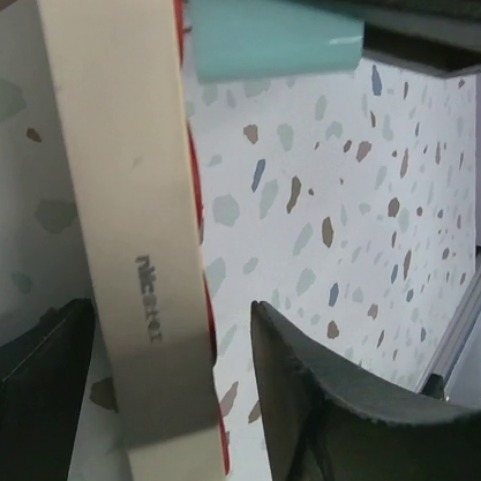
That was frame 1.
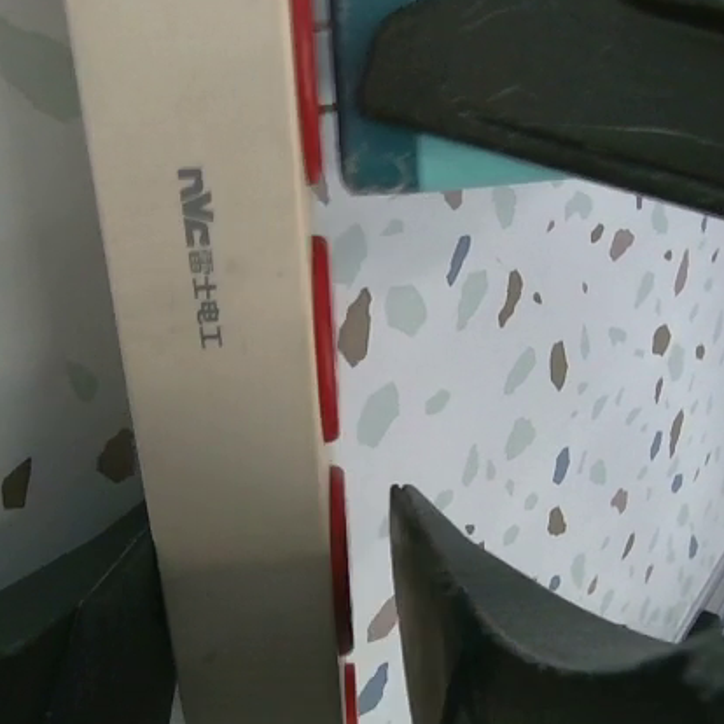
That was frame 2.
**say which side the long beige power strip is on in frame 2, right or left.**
left

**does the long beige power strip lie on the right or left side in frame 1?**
left

